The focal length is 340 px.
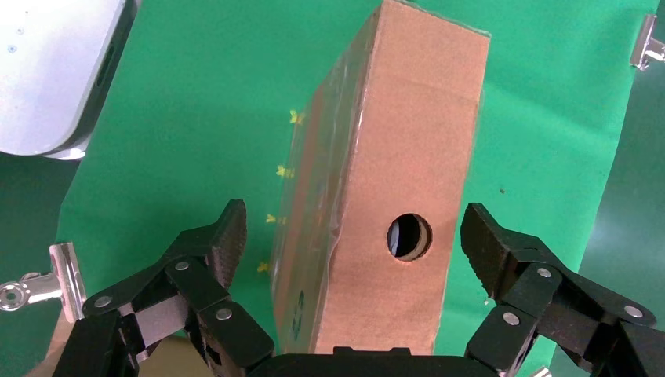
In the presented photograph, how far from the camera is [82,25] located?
0.599 metres

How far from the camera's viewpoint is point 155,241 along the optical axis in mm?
358

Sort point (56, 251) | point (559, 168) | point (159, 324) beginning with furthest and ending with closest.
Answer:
point (559, 168) > point (56, 251) > point (159, 324)

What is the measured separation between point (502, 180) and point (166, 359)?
429mm

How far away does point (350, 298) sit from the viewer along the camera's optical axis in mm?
126

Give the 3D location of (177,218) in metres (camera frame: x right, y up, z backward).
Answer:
(-0.167, -0.028, -0.362)

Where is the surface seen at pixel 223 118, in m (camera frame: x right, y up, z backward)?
(-0.120, 0.079, -0.370)

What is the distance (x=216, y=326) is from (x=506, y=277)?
9.3 centimetres

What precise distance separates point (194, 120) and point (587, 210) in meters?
0.499

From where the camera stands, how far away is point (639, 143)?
455 millimetres

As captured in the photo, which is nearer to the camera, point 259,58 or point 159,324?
point 159,324

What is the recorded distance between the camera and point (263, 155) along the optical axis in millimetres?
378

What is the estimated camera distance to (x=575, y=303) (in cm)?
9.7

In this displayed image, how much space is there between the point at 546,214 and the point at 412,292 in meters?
0.391

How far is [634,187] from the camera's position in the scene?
0.457 metres

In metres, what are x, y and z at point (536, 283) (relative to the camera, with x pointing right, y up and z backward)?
(0.057, -0.026, -0.096)

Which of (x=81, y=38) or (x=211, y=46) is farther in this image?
(x=81, y=38)

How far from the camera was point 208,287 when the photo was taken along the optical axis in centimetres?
9.2

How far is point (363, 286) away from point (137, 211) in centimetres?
31.5

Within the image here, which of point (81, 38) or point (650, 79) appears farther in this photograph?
point (81, 38)

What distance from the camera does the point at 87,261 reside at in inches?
13.58

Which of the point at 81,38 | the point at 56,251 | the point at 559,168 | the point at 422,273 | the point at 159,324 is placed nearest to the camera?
the point at 159,324

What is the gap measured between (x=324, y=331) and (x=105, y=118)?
34.9 centimetres
